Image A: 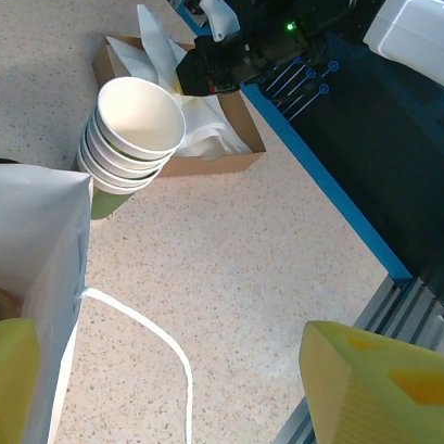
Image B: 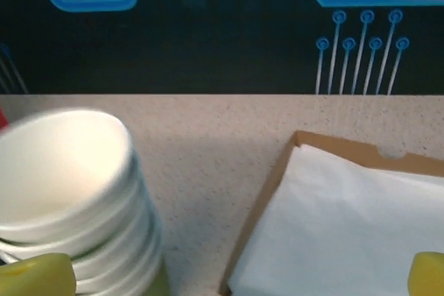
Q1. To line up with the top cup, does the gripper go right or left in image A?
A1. Left

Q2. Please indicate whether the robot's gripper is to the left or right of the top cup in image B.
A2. Right

